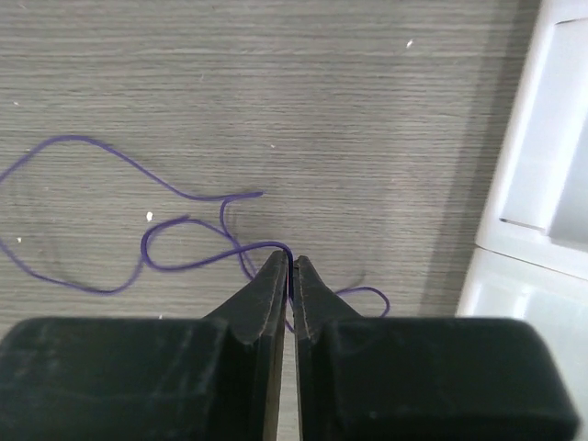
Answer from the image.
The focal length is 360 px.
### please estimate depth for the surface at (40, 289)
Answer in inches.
~8.4in

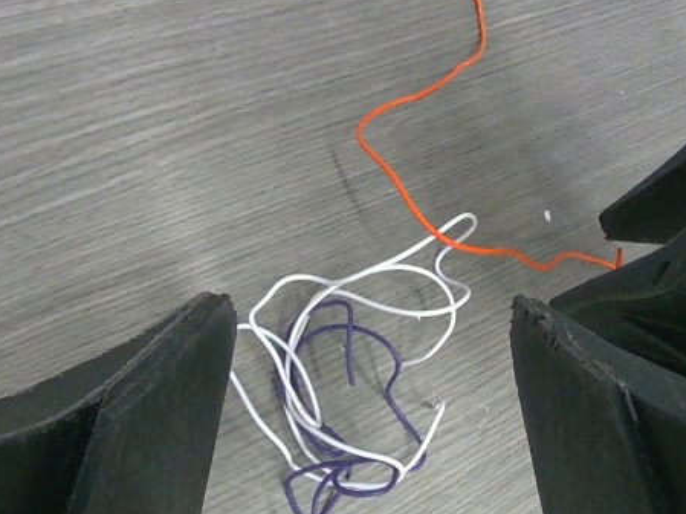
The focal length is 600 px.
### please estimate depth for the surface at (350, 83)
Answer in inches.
~9.7in

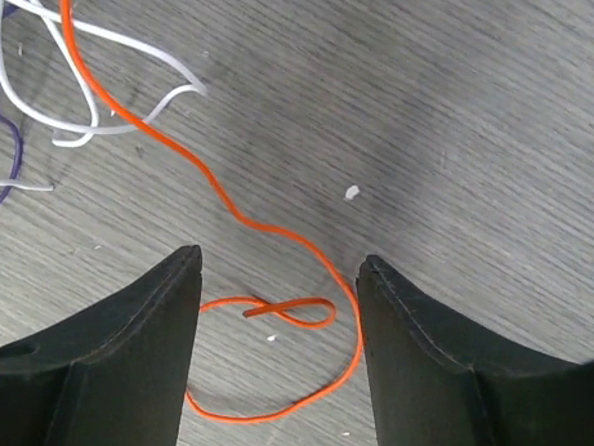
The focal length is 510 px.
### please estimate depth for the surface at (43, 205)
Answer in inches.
~6.8in

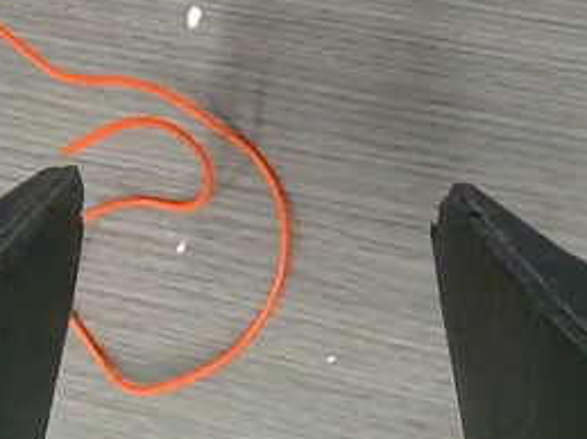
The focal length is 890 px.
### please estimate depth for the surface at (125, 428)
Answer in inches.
~10.2in

